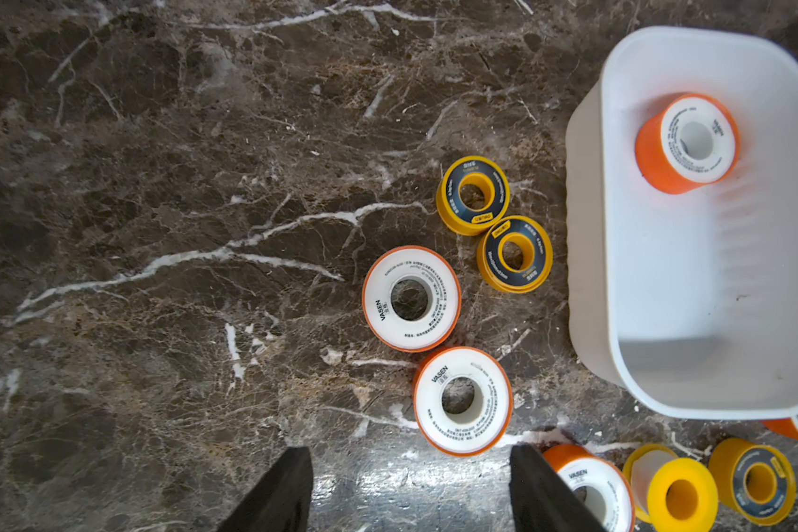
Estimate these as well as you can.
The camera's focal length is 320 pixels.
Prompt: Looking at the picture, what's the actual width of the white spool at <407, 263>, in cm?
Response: 7.0 cm

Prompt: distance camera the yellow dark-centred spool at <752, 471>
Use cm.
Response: 25.5 cm

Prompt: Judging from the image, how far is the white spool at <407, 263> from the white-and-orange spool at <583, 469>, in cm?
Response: 18.9 cm

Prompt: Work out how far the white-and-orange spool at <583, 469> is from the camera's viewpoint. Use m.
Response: 0.230 m

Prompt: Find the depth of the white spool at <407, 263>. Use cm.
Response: 23.1 cm

